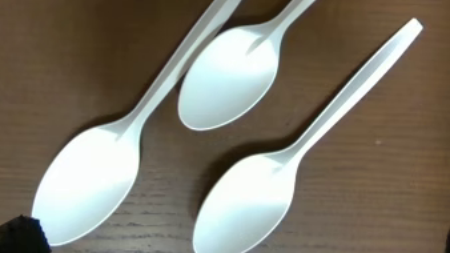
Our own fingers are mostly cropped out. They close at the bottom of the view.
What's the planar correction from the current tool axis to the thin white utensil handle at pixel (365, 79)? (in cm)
6.6 cm to the right / 2.5 cm down
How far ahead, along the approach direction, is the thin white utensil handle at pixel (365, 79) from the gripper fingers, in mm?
around 140 mm
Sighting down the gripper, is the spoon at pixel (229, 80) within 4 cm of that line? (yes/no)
yes
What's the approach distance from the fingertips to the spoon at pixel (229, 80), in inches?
around 4.8 in
